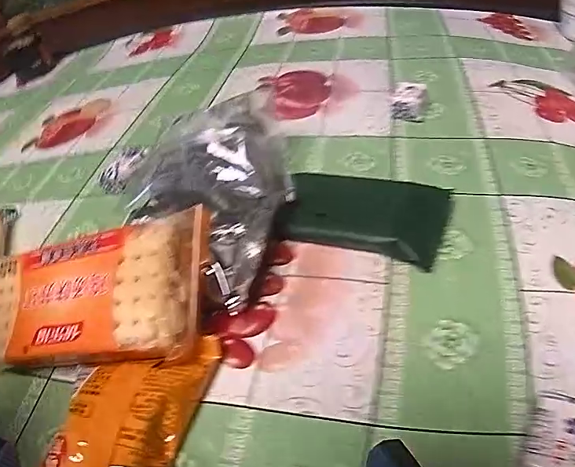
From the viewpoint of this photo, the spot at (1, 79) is 129.9 centimeters away.
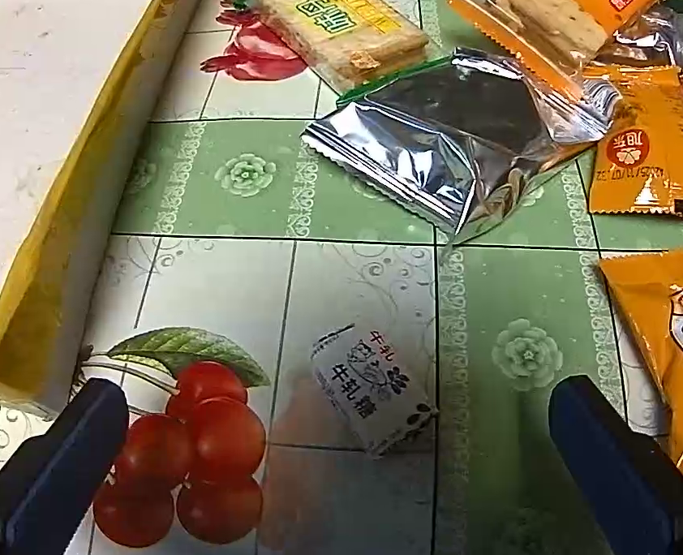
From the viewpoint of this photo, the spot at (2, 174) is 18.4 centimeters away.
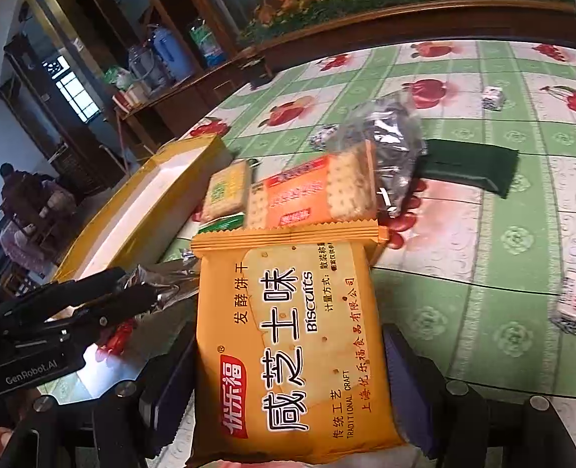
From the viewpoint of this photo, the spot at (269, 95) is 54.1 centimeters away.
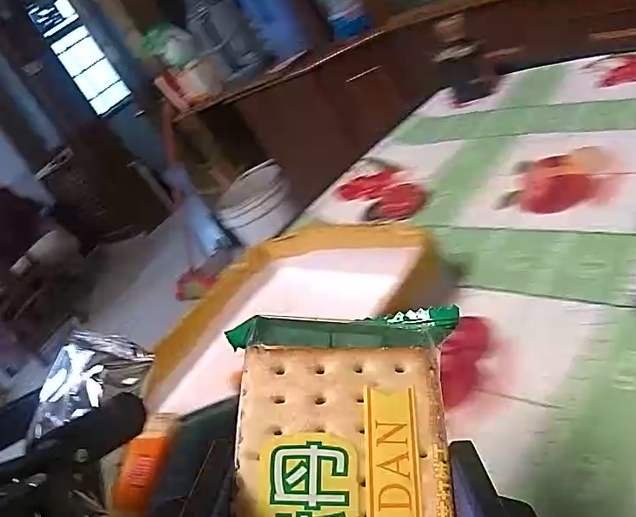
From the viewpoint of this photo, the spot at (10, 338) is 292.6 centimeters away.
